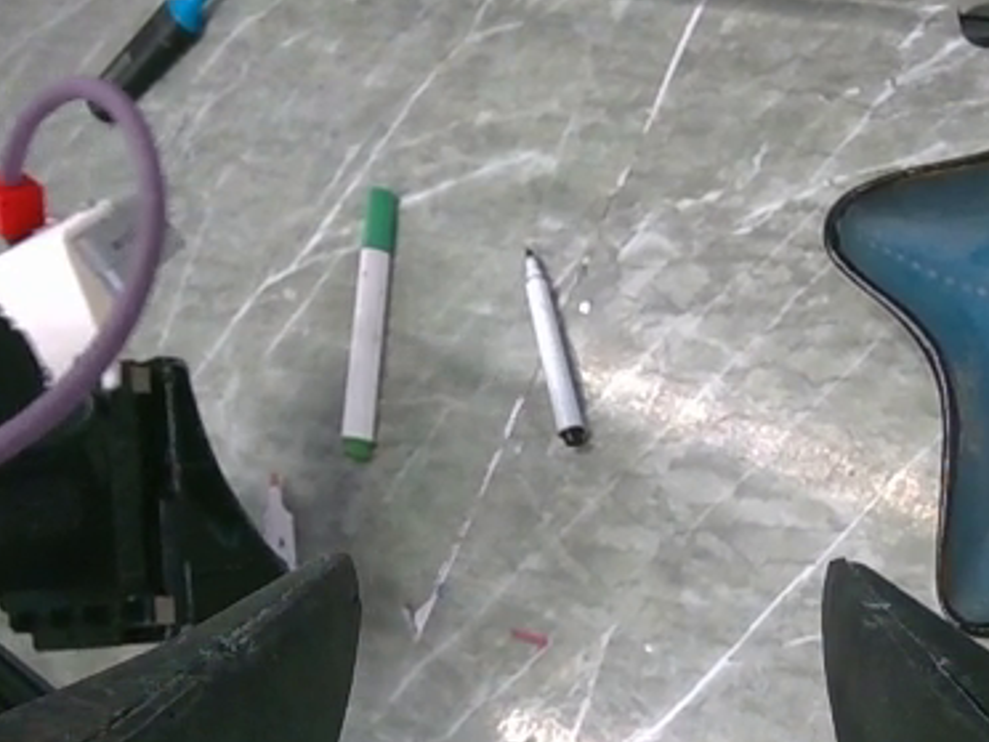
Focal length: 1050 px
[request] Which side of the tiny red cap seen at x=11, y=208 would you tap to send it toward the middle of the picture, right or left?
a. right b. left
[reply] b
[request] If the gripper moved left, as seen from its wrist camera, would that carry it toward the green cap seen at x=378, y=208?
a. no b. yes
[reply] b
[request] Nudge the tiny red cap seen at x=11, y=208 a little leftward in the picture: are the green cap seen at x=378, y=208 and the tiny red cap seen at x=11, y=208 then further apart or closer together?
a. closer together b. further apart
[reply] b
